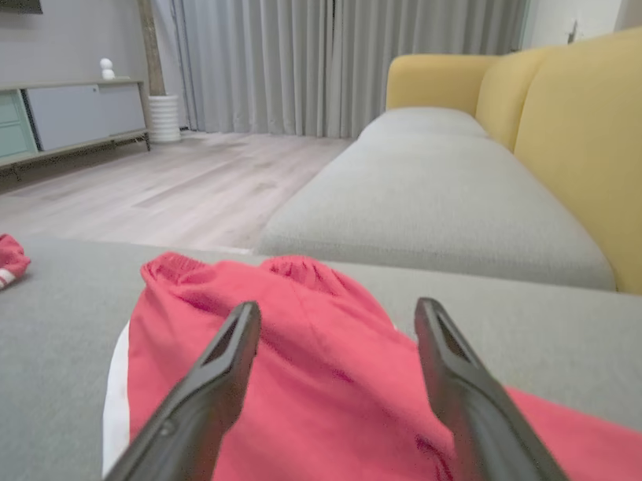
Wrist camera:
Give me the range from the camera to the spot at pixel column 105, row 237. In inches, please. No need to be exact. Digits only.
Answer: 58
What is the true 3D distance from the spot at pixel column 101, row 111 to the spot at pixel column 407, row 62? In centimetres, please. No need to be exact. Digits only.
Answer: 195
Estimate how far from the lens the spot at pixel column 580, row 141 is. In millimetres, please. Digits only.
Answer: 825
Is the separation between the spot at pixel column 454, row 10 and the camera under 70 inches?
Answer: Nope
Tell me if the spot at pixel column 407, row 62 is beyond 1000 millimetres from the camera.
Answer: Yep
